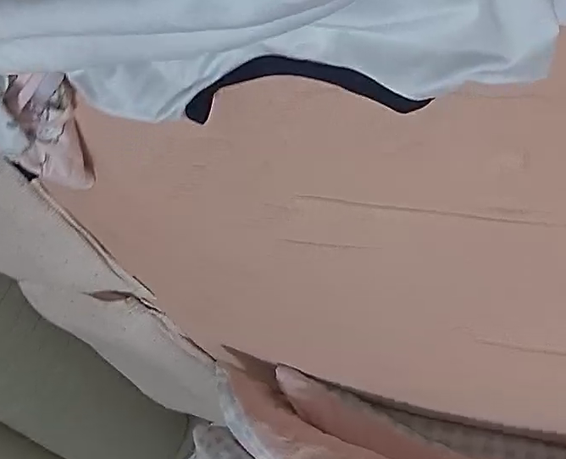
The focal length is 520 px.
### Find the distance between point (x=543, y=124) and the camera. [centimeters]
About 24.1 cm from the camera.

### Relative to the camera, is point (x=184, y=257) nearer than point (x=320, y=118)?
no

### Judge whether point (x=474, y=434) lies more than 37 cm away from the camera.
yes

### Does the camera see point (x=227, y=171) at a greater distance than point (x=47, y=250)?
no

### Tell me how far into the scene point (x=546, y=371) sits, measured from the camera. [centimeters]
It's about 47.1 cm away.

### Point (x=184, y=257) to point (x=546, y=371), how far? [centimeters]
It comes to 42.7 cm.

